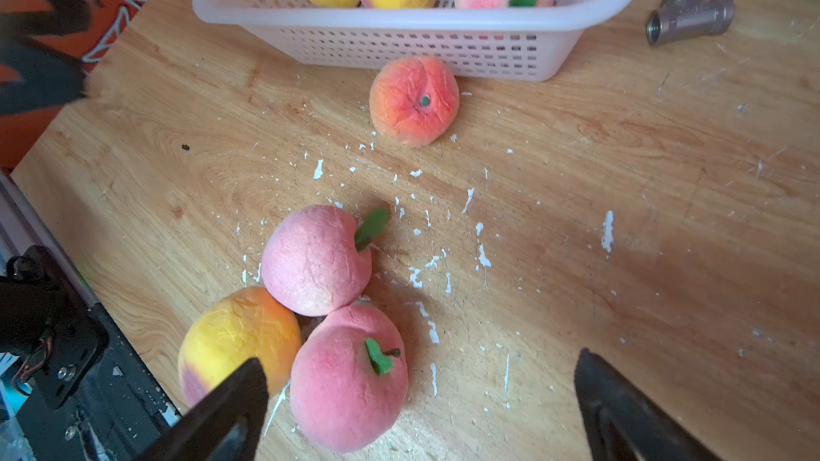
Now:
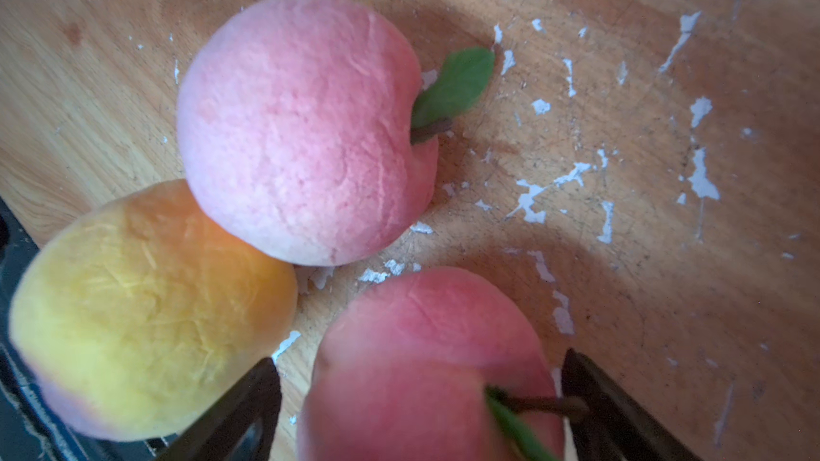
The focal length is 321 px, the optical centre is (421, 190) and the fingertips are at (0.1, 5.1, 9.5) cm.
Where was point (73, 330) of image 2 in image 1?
[211, 354]
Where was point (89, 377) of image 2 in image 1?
[214, 374]
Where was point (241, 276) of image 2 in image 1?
[275, 336]
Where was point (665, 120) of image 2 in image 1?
[466, 233]
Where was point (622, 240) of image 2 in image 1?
[455, 290]
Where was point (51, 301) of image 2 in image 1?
[203, 341]
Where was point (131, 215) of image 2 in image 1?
[234, 305]
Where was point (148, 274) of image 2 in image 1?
[240, 331]
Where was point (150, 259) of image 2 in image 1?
[241, 325]
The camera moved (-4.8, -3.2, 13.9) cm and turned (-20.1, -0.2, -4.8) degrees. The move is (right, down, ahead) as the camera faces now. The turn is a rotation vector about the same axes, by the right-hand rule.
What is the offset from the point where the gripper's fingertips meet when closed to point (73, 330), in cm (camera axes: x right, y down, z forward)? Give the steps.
Same point in image 1: (211, 354)
Lens distortion: small
Corrected for the turn = (211, 354) rotated by (20.1, 0.2, 4.8) degrees = (225, 213)
Disparity in x = 225 - 73 = 152 px
Pixels from centre = 225 - 421 = -196 px
Depth = (focal length * move right - pixels from centre * move ahead) / disparity = (321 * (-4.8) - (-196) * 13.9) / 152 = (-1540.8 - (-2724.4)) / 152 = 1183.6 / 152 = 7.8 cm
Right of the camera ~ -8.4 cm
Down from the camera ~ 3.2 cm
Offset = (right, down, depth) - fingertips = (-8.4, 3.2, 7.8) - (0.1, 5.1, 9.5) = (-8.5, -1.9, -1.7) cm
Would closing now pinch that exact spot? no
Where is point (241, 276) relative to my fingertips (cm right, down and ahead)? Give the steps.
Same point in image 1: (275, 336)
Lens distortion: small, but non-square pixels can throw off triangulation
Depth ~ 9.7 cm
Right of the camera ~ -5.5 cm
Down from the camera ~ 2.4 cm
Offset = (right, down, depth) - fingertips = (-5.5, 2.4, 9.7) - (0.1, 5.1, 9.5) = (-5.6, -2.7, 0.2) cm
Would closing now pinch that exact spot? no
